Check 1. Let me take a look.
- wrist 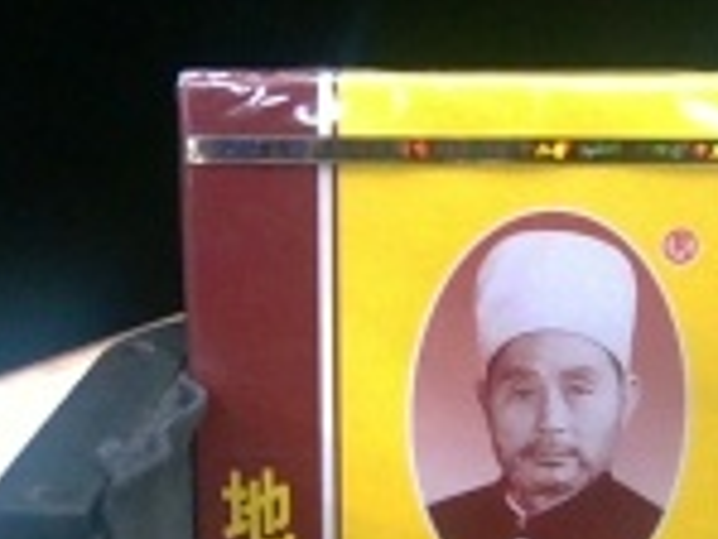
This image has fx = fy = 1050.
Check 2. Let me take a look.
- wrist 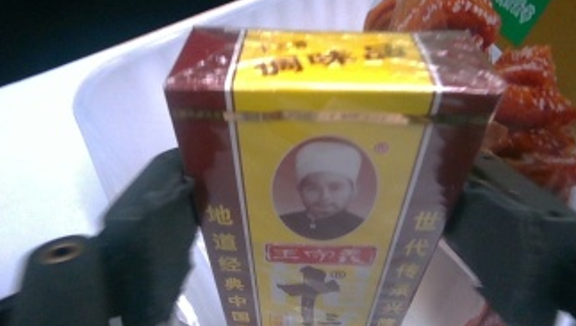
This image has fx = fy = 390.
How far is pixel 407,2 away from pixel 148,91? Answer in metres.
approximately 0.113 metres
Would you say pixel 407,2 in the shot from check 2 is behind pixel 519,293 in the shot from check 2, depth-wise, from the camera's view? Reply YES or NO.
YES
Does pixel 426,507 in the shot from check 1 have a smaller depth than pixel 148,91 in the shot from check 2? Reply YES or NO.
YES
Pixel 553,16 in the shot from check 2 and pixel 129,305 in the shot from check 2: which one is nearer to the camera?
pixel 129,305 in the shot from check 2
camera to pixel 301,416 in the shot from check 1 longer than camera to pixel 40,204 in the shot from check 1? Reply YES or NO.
NO
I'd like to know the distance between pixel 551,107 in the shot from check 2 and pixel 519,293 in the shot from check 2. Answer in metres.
approximately 0.053 metres
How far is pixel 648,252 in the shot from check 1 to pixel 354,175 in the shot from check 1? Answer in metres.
approximately 0.024 metres
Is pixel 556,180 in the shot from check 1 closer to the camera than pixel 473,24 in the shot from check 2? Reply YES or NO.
YES
